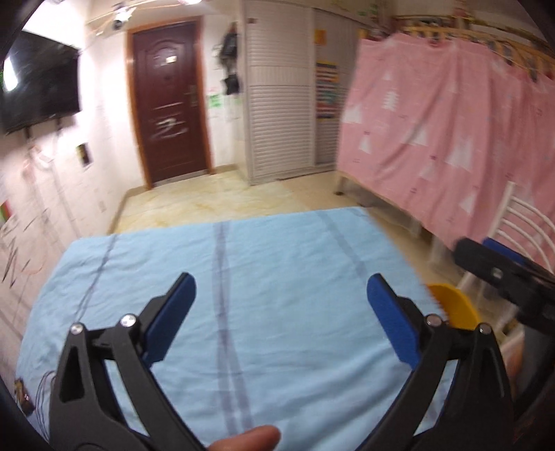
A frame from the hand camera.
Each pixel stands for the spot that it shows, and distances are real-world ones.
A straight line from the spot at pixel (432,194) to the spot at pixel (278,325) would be 135 centimeters long.
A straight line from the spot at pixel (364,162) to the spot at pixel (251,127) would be 109 centimeters long.
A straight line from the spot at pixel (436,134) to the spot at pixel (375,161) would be 55 centimeters long.
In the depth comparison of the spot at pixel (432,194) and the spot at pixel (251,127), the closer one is the spot at pixel (432,194).
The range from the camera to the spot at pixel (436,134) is 102 centimeters.
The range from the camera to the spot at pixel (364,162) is 159 centimeters.
